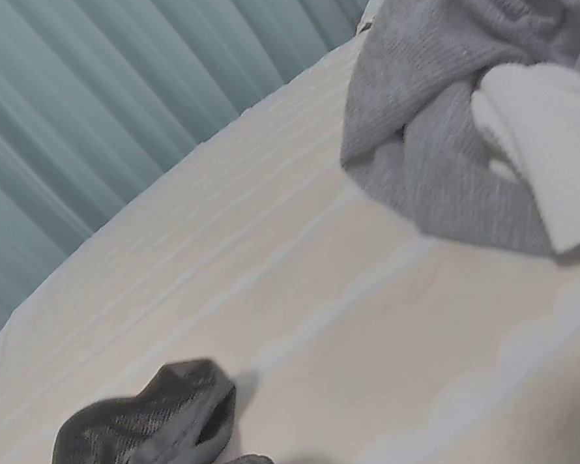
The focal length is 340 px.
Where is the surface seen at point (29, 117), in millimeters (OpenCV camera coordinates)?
(-968, -484, 1072)

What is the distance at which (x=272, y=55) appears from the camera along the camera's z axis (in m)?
1.209

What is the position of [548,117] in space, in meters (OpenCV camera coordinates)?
(0.101, -0.049, 0.116)

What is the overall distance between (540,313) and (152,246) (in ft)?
1.381

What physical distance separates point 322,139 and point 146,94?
41.18 inches

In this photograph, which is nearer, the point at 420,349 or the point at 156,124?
the point at 420,349

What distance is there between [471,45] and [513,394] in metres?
0.155

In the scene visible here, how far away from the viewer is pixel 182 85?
117.6 cm

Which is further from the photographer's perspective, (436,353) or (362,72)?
(362,72)

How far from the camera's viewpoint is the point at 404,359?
118 millimetres

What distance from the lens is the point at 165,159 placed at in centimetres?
126.4

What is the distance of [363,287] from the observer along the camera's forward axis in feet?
0.529

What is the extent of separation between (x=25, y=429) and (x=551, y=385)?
1.353 ft

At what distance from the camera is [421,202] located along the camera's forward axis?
0.519 feet

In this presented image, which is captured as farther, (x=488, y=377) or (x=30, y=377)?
(x=30, y=377)

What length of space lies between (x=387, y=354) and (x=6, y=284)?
1833mm

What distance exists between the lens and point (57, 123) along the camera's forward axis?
1.112 metres

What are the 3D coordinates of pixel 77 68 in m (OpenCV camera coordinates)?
(-0.741, -0.625, 1.058)

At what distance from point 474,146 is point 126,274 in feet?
1.335

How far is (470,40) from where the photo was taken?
150 millimetres

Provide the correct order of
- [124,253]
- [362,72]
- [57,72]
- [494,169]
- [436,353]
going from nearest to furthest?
[436,353]
[494,169]
[362,72]
[124,253]
[57,72]

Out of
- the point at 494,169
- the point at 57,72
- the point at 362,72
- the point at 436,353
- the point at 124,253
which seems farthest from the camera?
the point at 57,72

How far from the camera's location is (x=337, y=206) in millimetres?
235
